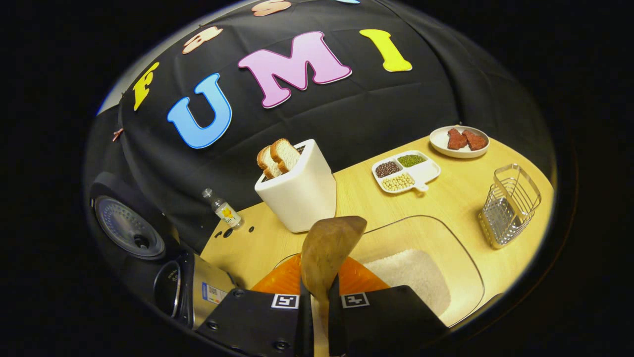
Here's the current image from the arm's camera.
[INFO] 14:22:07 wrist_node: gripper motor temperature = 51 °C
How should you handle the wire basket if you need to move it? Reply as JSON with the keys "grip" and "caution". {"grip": "close gently on the handle or the top rim", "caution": "lift it straight up so the wires don't snag or bend"}
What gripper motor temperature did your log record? 51 °C
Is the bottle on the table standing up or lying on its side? The bottle is standing upright.
Quick check: how far is the white toaster at (297,193) from the small bottle at (223,208)? 0.353 m
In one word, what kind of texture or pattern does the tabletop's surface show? Woodgrain
